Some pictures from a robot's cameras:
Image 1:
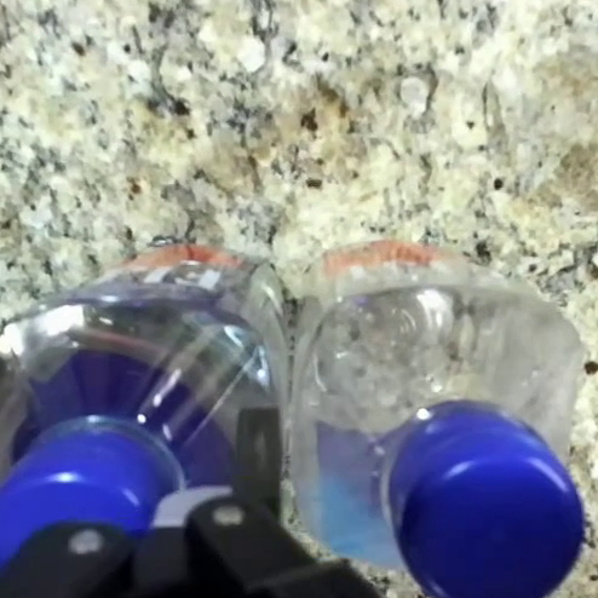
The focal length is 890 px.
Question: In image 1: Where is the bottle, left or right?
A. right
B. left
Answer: A. right

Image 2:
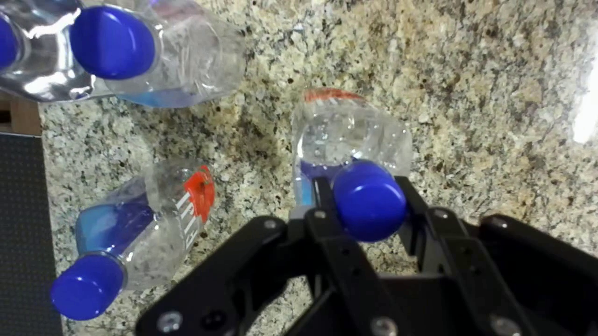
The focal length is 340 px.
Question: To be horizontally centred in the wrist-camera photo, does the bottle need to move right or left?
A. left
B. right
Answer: B. right

